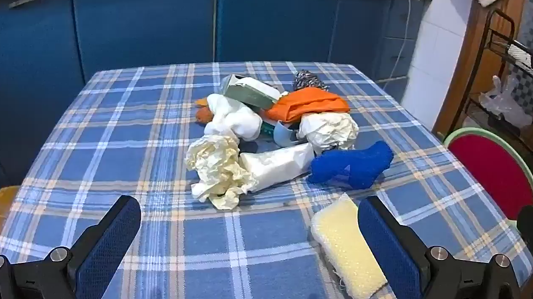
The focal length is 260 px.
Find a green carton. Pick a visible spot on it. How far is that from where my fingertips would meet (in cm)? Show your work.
Where the fingertips would meet: pixel (251, 190), depth ≈ 13.1 cm
Green carton: pixel (251, 90), depth ≈ 27.4 cm
Forward = object depth − fingertip depth = 27.4 − 13.1 = 14.3 cm
Right of the fingertips ≈ 0.0 cm
Down from the fingertips ≈ -6.9 cm
Total distance = √(forward² + right² + down²) = √(14.3² + 0.0² + (-6.9)²) = 15.9 cm
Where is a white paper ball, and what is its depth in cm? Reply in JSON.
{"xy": [331, 130], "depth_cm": 26.1}
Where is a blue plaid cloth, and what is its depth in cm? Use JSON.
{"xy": [182, 277], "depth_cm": 16.4}
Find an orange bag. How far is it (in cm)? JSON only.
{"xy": [308, 102], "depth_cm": 28.7}
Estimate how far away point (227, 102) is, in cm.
28.0
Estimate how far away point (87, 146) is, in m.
0.276
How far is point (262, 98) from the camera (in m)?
0.279
